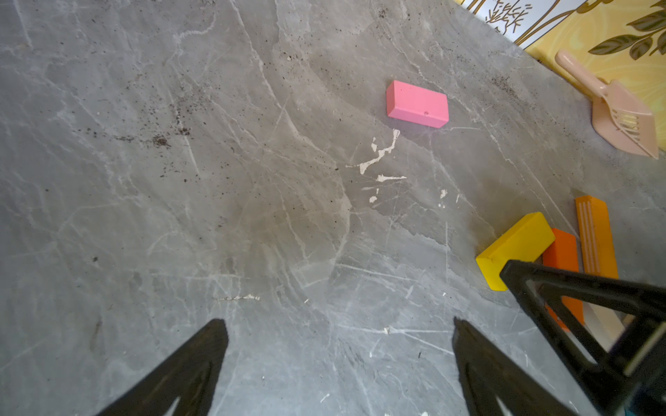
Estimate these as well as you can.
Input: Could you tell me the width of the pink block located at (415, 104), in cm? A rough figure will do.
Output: approx. 3 cm
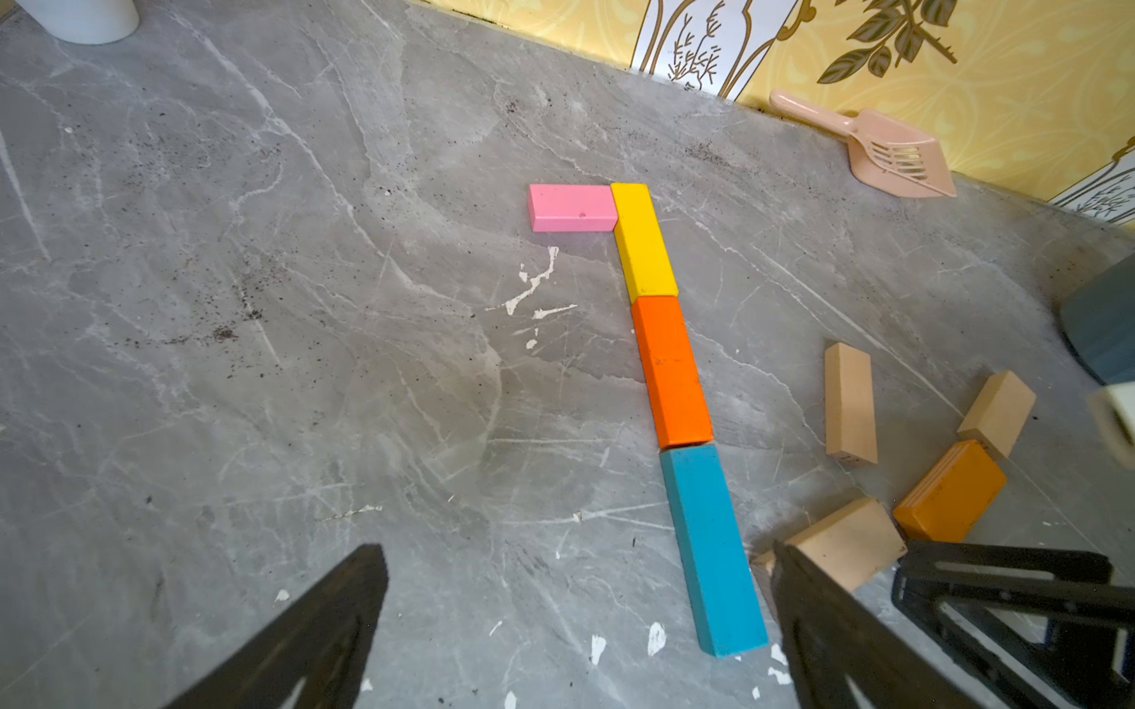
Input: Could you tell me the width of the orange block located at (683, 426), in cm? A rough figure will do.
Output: approx. 3 cm
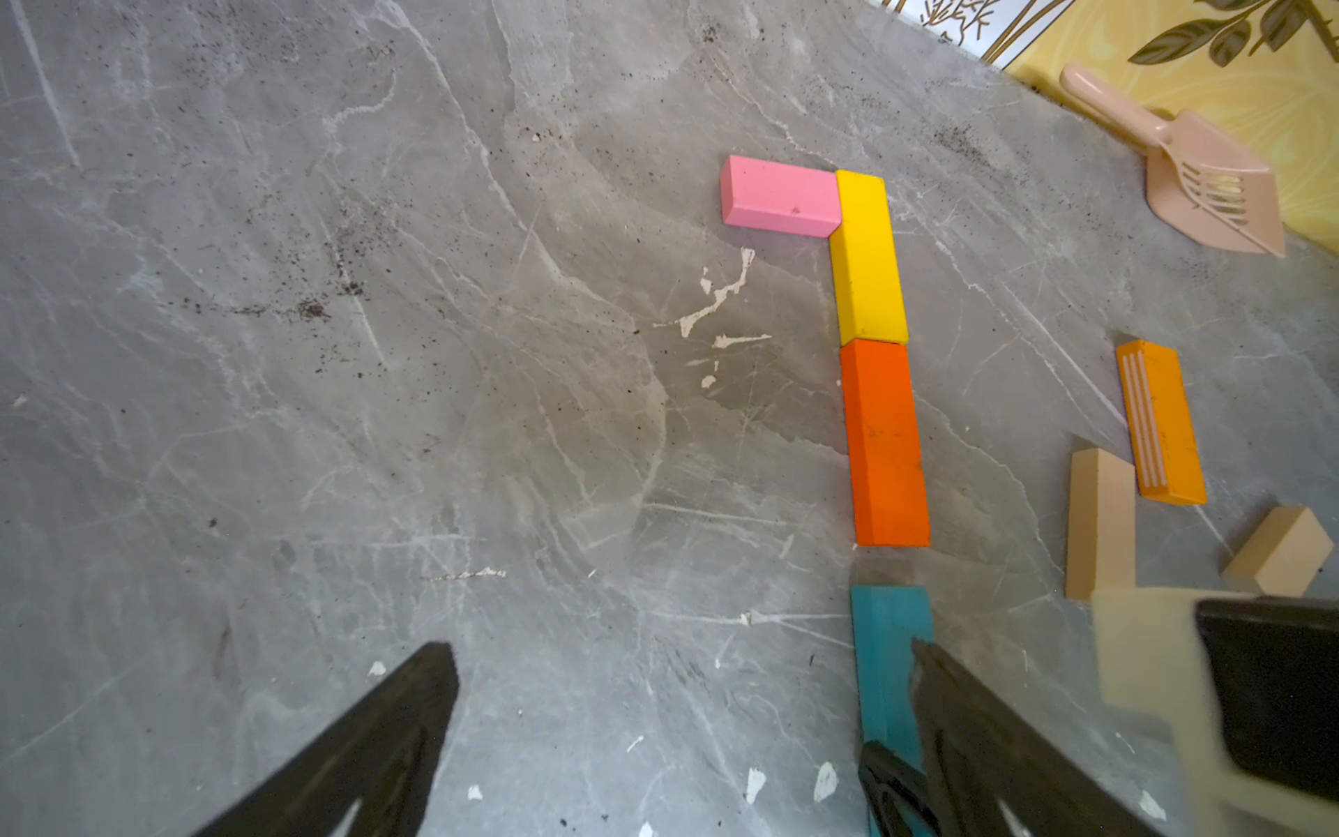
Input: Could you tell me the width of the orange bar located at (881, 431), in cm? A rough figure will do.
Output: approx. 3 cm
